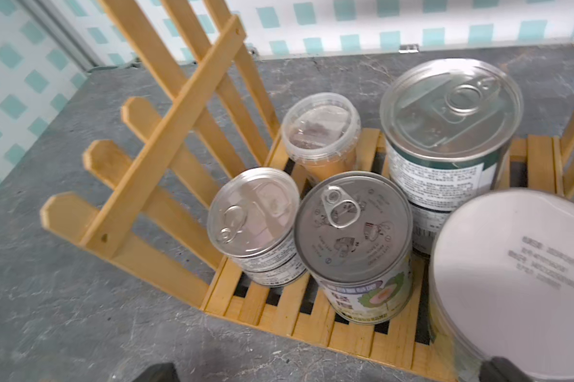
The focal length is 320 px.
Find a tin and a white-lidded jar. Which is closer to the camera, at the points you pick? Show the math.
Tin: pixel (355, 211), depth ≈ 21.2 cm
White-lidded jar: pixel (320, 127), depth ≈ 28.7 cm
Depths: 21.2 < 28.7
Answer: tin
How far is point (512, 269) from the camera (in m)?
0.153
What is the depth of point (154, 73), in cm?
22.3
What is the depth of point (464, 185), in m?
0.185
